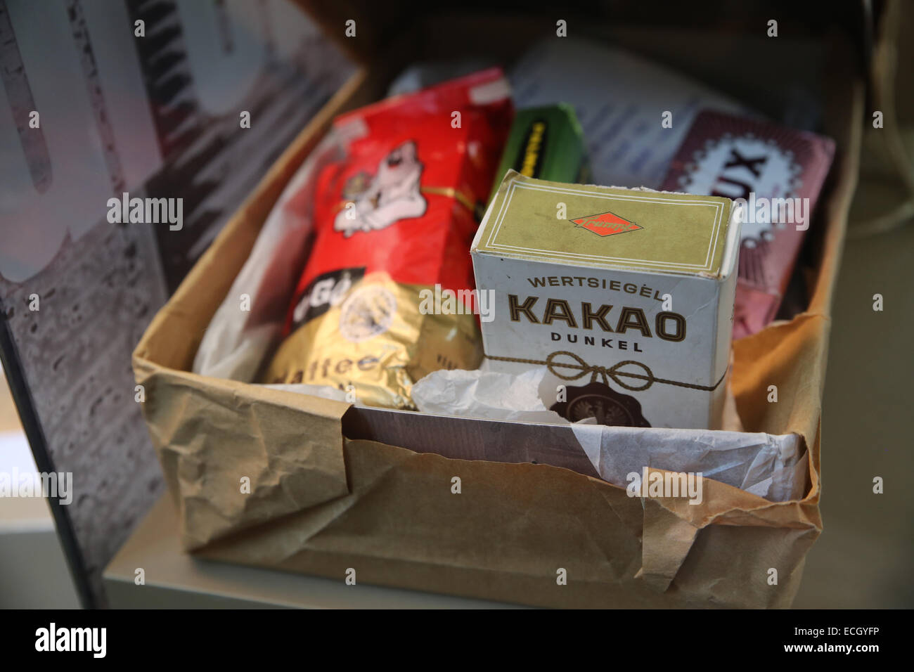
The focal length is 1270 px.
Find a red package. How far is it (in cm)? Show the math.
Pixel: (396, 242)
Endpoints: (342, 386), (462, 76)
Apparent size = sqrt((462 - 342)**2 + (386 - 76)**2) = 332 px
Actual size ~ 14.5 cm
Depth = focal length * actual size / apparent size = 1270 * 14.5 / 332 = 55.5 cm
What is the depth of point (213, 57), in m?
0.627
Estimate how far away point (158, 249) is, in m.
0.589
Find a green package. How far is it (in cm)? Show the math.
Pixel: (545, 146)
Endpoints: (498, 166), (582, 133)
Apparent size = sqrt((582 - 498)**2 + (166 - 133)**2) = 90 px
Actual size ~ 4.2 cm
Depth = focal length * actual size / apparent size = 1270 * 4.2 / 90 = 59.3 cm
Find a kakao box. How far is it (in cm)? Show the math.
Pixel: (612, 297)
Endpoints: (486, 213), (725, 374)
Apparent size = sqrt((725 - 486)**2 + (374 - 213)**2) = 288 px
Actual size ~ 10.4 cm
Depth = focal length * actual size / apparent size = 1270 * 10.4 / 288 = 45.9 cm
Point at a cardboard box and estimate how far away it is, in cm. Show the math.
Pixel: (501, 500)
Endpoints: (161, 462), (819, 407)
Apparent size = sqrt((819 - 161)**2 + (462 - 407)**2) = 660 px
Actual size ~ 25.1 cm
Depth = focal length * actual size / apparent size = 1270 * 25.1 / 660 = 48.3 cm
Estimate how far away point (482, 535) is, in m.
0.487
